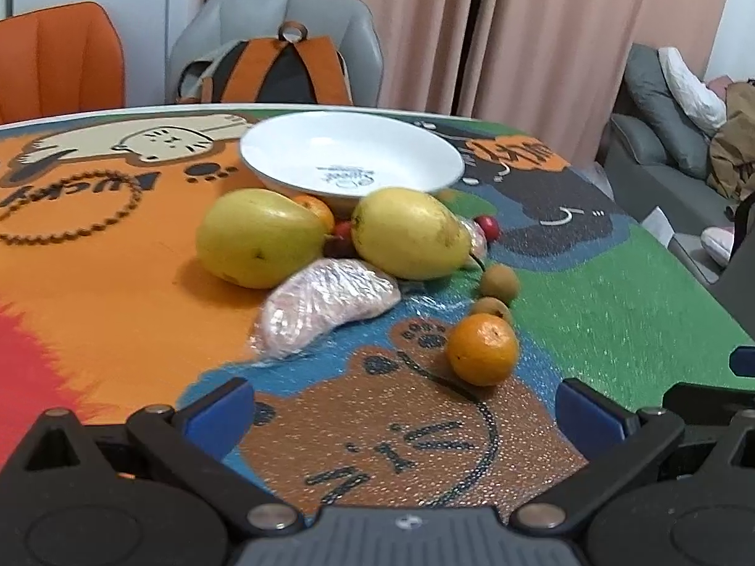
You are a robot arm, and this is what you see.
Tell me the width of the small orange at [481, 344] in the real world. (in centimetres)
3.9
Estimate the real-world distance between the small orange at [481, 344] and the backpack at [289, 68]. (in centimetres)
78.9
